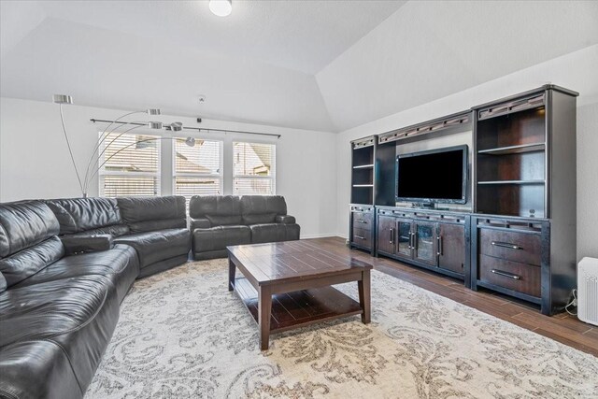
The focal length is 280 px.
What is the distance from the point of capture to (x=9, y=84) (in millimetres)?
3820

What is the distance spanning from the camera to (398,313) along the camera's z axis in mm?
2377

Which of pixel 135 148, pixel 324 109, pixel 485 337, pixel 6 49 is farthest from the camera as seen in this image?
pixel 324 109

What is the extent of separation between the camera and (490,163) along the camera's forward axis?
3.13 meters

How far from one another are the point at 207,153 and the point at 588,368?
17.7 ft

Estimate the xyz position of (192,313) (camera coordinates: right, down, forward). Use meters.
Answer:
(-0.92, 0.98, 2.37)

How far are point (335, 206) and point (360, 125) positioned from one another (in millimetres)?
1906

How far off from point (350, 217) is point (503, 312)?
9.24ft

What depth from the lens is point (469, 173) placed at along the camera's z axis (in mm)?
3318

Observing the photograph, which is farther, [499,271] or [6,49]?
[6,49]

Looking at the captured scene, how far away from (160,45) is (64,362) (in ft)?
12.9

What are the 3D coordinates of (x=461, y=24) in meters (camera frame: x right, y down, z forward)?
(1.72, -1.85, 2.93)

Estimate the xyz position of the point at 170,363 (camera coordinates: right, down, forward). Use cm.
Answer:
(-78, 100, 169)

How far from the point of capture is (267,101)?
5.10m

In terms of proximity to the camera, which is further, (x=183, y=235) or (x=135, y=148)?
(x=135, y=148)

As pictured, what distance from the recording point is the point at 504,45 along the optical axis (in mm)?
2877

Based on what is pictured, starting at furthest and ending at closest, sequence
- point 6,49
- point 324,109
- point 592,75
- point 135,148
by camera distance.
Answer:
point 324,109
point 135,148
point 6,49
point 592,75

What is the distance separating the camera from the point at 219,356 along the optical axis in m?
1.75

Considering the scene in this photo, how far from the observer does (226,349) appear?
71.9 inches

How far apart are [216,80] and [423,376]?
181 inches

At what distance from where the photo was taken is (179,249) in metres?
3.78

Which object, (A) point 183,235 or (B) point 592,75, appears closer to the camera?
(B) point 592,75

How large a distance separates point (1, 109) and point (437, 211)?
618 cm
